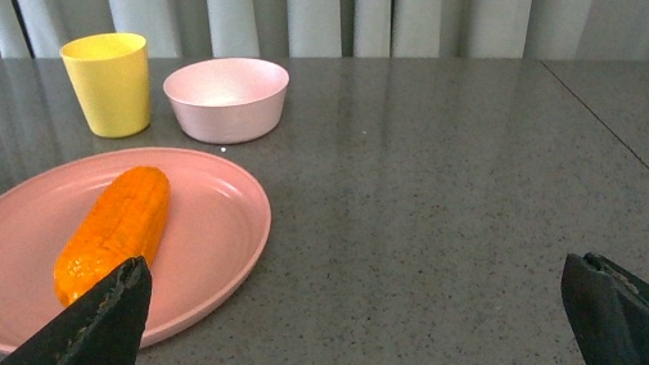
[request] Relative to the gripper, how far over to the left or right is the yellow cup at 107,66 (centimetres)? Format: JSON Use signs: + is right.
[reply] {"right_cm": -18}
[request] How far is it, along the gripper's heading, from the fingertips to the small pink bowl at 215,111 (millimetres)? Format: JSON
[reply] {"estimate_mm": 335}
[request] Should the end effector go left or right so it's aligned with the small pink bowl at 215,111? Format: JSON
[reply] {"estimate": "left"}
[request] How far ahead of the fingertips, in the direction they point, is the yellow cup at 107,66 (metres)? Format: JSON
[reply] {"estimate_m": 0.35}
